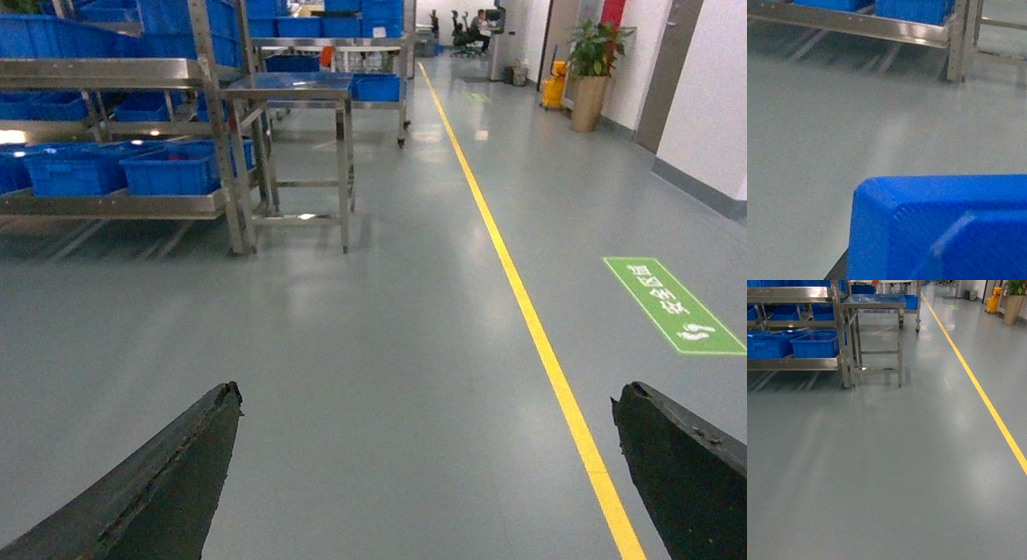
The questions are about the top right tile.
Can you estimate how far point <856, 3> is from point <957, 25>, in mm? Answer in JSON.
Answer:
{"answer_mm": 538}
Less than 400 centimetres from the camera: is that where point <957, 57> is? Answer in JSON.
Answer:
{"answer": true}
